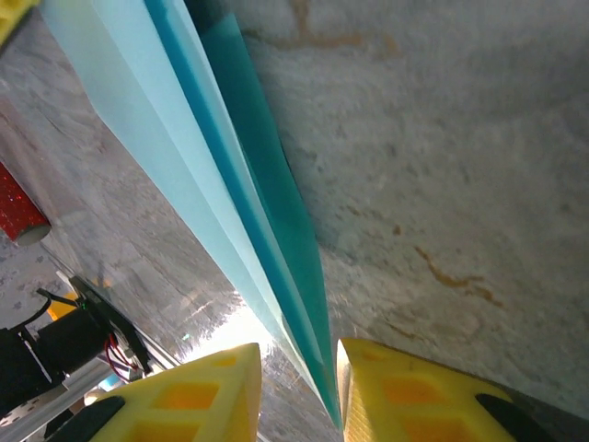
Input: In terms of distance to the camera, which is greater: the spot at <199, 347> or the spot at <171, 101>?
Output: The spot at <199, 347> lies farther out.
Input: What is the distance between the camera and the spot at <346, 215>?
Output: The camera is 7.3 centimetres from the spot at <346, 215>.
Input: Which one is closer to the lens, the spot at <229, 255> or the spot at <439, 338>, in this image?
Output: The spot at <439, 338> is the nearer one.
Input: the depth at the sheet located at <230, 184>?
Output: The camera is 8.4 centimetres from the sheet located at <230, 184>.
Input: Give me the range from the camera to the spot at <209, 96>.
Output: It's 7.8 centimetres away.
